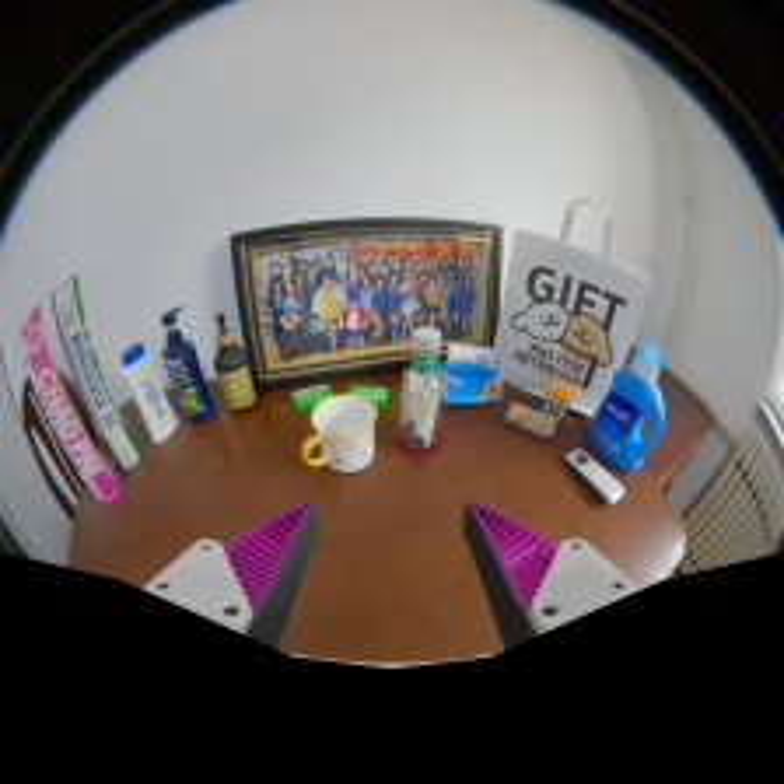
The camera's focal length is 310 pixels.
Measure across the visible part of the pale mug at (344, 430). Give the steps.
Actual size ~ 11.6 cm
Edges: (344, 397), (344, 470)
Size in the image = 470 - 397 = 73 px
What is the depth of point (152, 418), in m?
0.453
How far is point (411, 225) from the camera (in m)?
0.576
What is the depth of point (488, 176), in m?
0.591
